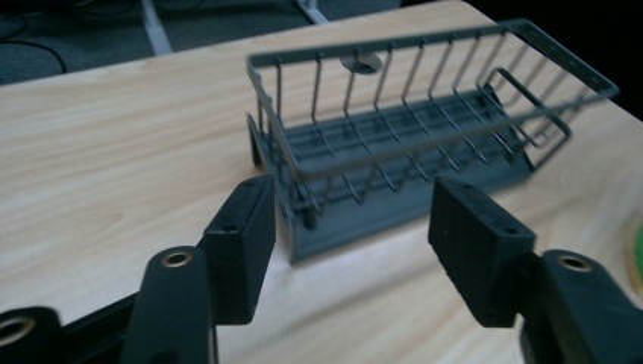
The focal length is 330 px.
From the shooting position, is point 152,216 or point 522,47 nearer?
point 152,216

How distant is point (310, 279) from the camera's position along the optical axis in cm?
22.3

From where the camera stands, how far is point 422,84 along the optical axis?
1.206 ft

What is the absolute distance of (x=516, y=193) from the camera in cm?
29.0

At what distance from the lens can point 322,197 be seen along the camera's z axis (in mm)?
223

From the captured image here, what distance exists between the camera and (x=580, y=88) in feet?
1.33

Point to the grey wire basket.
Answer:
(395, 143)

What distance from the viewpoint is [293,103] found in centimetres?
32.2

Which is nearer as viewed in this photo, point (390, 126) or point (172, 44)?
point (390, 126)

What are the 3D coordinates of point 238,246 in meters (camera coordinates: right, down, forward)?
(-0.018, 0.014, 0.072)

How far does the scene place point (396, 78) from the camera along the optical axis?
0.37 metres

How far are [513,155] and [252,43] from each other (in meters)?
0.29

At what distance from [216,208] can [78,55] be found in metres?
1.43

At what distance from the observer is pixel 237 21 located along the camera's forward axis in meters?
1.51

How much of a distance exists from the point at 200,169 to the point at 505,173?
0.859ft

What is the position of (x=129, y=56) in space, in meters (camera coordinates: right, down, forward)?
(-0.758, -0.496, 1.298)

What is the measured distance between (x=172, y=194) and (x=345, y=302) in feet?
0.49

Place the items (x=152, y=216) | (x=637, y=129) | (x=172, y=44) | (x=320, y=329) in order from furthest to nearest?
(x=172, y=44) > (x=637, y=129) > (x=152, y=216) > (x=320, y=329)
